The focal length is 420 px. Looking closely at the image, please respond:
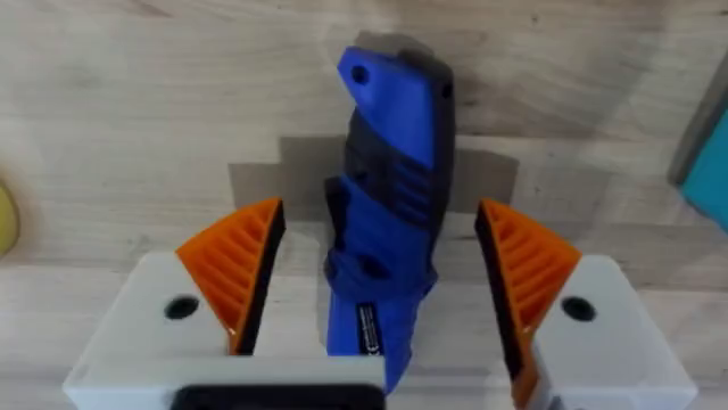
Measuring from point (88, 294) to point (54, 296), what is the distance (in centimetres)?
2.2

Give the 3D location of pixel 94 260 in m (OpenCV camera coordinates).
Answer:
(-0.160, 0.036, 0.243)

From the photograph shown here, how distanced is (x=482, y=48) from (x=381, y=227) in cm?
9.1

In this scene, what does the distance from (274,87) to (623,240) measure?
0.682 ft

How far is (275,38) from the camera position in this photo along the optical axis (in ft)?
0.601

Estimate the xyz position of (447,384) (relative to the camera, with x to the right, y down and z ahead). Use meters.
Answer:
(0.056, 0.133, 0.297)

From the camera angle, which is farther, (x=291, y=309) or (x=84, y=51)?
(x=291, y=309)

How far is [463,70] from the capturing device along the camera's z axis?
0.622ft

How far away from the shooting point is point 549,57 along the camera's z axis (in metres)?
0.187

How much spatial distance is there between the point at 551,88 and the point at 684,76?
0.060 m

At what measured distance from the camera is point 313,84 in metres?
0.193

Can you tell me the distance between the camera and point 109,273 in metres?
0.248

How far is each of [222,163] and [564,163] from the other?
0.175 metres

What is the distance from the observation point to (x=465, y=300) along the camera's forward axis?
0.258m

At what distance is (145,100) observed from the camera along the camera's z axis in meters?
0.197

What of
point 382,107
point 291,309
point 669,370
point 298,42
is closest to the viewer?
point 669,370

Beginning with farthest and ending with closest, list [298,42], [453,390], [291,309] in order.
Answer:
1. [453,390]
2. [291,309]
3. [298,42]

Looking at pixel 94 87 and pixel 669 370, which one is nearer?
pixel 669 370

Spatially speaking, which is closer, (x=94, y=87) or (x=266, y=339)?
(x=94, y=87)

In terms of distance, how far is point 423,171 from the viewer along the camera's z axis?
0.558ft

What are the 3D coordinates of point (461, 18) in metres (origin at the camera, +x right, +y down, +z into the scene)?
(0.040, -0.077, 0.179)

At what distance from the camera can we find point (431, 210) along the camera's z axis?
180 mm

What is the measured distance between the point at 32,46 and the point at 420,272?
0.665ft
